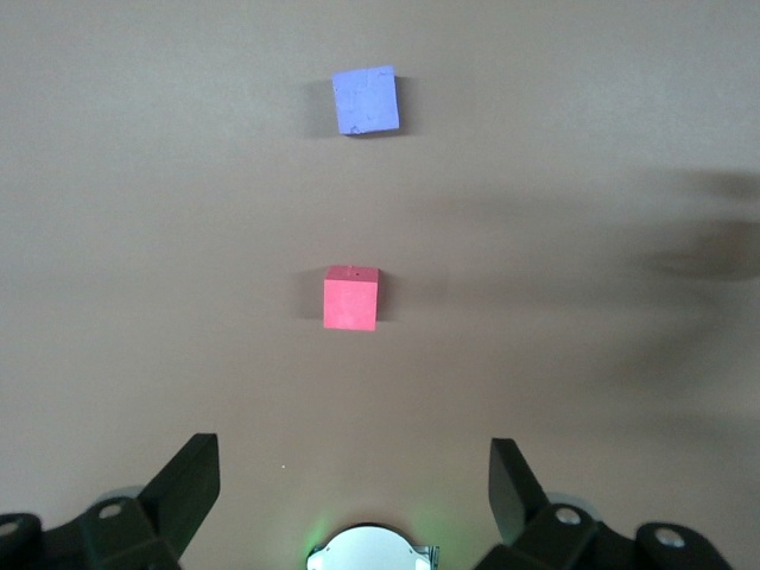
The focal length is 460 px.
How far does the camera sit from the pink cube at (352,298) (cm)? Roughly is fine. Leave out the unit. 52
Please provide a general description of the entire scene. Two small cubes, one blue and one pink, rest on a plain greyish-beige surface, with the blue cube farther from the gripper than the pink one. Two black gripper fingers and a rounded white part with a faint green glow beside it are visible along the bottom edge. Soft, blurred shadows fall across the right side of the surface.
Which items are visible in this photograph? A blue cube, a pink cube, two black gripper fingers and a rounded white part are visible on or above a plain surface.
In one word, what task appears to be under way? Grasping
